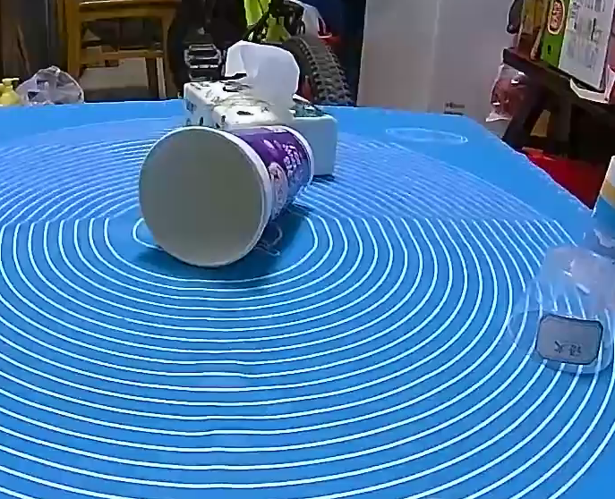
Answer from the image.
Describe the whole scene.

A large paper cup lies on its side on a blue surface patterned with white curved lines, its open end facing the camera. A tissue box sits behind it, and a clear plastic item with a small label is at the right. In the background are a wooden chair, a wheel with a knobbly tyre and a shelf holding boxes.

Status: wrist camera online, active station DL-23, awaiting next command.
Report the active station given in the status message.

The active station is DL-23.

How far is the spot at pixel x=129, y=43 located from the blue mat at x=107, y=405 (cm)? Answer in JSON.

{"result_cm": 233.5}

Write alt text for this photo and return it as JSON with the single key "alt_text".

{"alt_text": "A purple and white paper cup lying on its side on a blue surface with white curved lines, with a tissue box behind it and a clear plastic item at the right."}

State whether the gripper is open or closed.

No gripper fingers can be clearly seen in this photo, so I can't tell whether it is open or closed.

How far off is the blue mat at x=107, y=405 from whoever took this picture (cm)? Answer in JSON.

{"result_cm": 27.6}

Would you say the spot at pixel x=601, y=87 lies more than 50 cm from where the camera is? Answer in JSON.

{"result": true}

